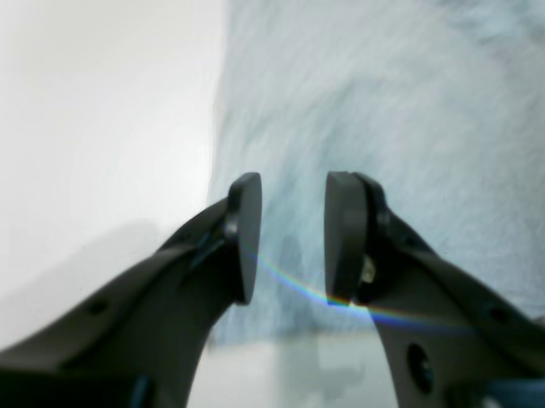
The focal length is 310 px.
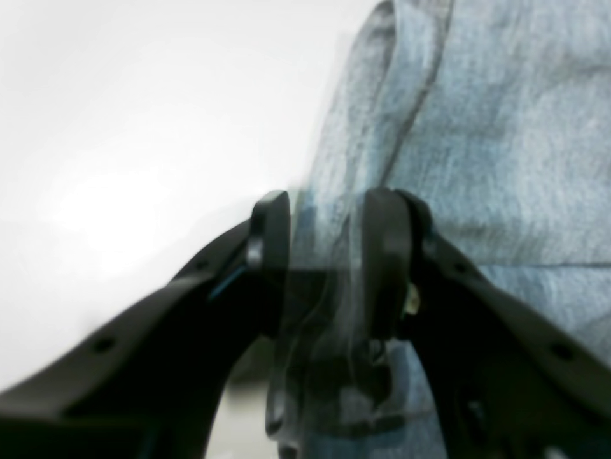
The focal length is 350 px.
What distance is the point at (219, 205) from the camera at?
12.2 cm
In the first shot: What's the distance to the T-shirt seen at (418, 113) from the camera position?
29.3 cm
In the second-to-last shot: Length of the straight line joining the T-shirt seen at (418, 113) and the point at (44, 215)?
30.3 cm
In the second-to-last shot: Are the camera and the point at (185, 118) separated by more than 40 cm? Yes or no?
no
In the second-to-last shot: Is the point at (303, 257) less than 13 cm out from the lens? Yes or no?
no
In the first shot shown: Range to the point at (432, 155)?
29.4 cm
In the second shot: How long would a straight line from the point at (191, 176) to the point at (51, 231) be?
4.6 cm
